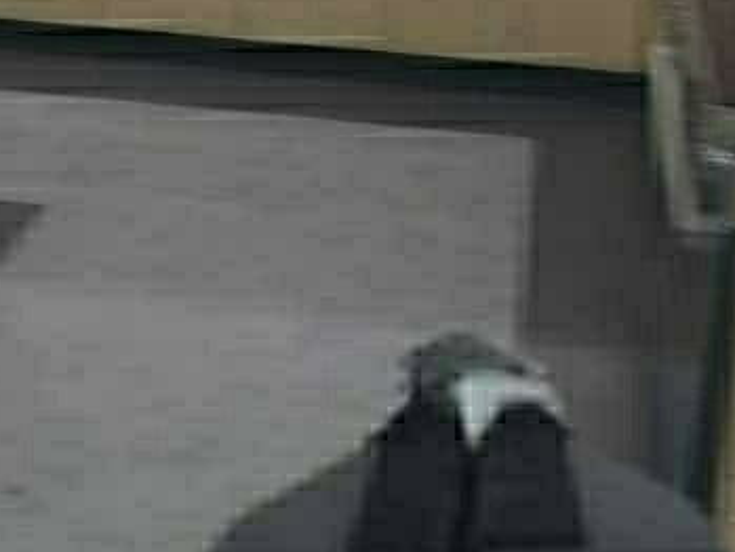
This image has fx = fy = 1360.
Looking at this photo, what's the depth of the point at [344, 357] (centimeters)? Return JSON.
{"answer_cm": 240.8}
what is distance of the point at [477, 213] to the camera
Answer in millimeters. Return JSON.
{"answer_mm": 2890}
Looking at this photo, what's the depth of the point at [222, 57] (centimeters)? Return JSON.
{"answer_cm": 369.2}
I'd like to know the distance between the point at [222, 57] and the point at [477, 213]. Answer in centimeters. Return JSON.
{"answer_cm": 110.4}
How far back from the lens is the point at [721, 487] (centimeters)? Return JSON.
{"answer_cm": 170.3}
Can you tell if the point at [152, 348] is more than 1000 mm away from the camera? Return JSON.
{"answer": true}
